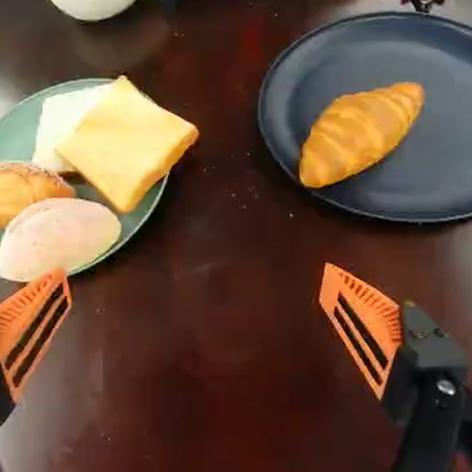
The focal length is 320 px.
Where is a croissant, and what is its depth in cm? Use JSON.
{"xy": [363, 136], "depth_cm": 26.7}
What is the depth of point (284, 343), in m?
0.254
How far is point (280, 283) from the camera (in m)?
0.274
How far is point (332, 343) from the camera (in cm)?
24.7
